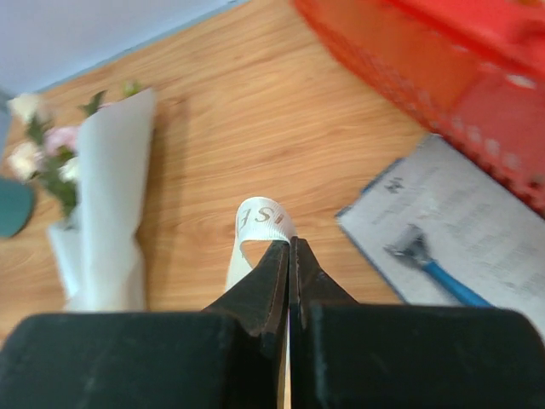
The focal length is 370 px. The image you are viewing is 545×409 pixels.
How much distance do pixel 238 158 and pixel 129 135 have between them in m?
0.139

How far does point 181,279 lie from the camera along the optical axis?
0.431m

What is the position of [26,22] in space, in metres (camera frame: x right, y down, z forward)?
(-0.408, -0.302, 0.619)

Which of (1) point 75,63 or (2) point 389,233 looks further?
(1) point 75,63

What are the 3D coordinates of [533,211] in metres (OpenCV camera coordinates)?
(0.189, 0.005, 0.254)

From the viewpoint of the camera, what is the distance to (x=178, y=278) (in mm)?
435

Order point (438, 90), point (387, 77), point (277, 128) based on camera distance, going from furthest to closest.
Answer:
point (277, 128)
point (387, 77)
point (438, 90)

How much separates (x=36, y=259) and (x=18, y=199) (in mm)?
105

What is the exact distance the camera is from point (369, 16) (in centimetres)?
21.2

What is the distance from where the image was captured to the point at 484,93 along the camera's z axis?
0.549 ft

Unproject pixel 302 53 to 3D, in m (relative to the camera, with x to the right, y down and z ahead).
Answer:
(0.038, -0.187, 0.449)

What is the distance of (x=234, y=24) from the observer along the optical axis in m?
0.529

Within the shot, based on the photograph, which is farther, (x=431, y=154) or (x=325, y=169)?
(x=325, y=169)

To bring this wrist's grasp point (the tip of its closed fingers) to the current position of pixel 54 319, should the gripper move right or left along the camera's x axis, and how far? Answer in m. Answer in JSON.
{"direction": "left", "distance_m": 0.021}

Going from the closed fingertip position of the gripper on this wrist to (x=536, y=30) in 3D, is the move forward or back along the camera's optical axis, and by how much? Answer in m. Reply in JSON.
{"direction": "back", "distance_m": 0.059}

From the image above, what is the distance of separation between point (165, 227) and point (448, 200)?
1.095 ft

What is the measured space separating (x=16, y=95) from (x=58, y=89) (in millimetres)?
165

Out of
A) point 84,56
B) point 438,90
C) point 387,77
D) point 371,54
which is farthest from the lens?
point 84,56

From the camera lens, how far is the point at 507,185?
26.0cm

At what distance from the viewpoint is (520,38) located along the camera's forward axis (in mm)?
95

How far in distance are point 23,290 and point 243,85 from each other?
0.455 m

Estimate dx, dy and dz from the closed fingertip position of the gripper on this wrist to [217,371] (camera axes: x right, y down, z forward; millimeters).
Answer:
(-6, -2, -117)

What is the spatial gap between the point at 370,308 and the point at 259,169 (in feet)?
1.303

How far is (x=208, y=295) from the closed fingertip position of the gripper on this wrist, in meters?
0.280

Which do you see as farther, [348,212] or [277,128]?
[277,128]

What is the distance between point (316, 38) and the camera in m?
0.446

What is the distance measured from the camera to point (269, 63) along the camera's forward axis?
472 millimetres
